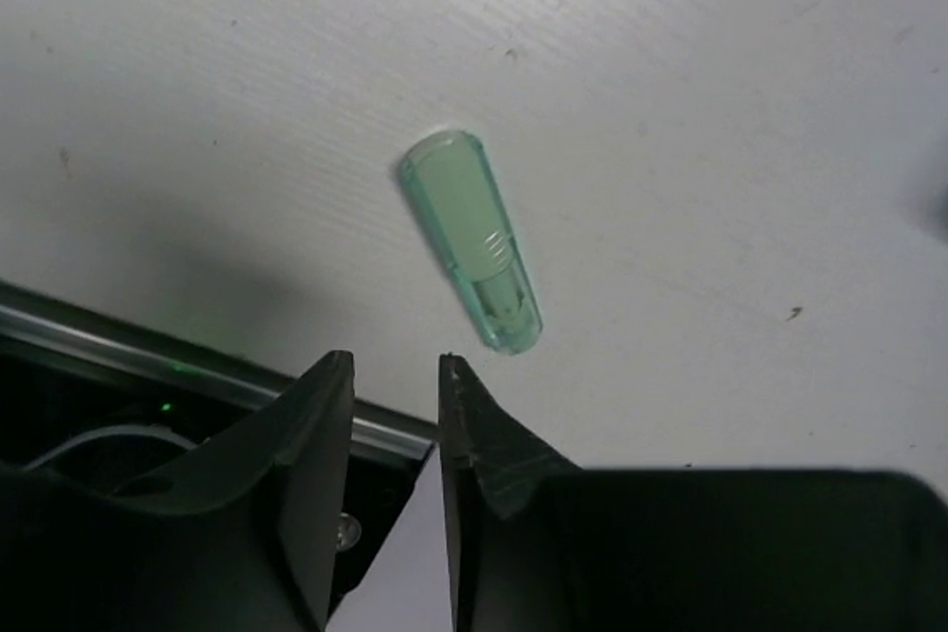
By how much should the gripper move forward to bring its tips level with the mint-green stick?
7.1 centimeters
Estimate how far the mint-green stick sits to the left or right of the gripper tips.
right by 2.3 centimeters
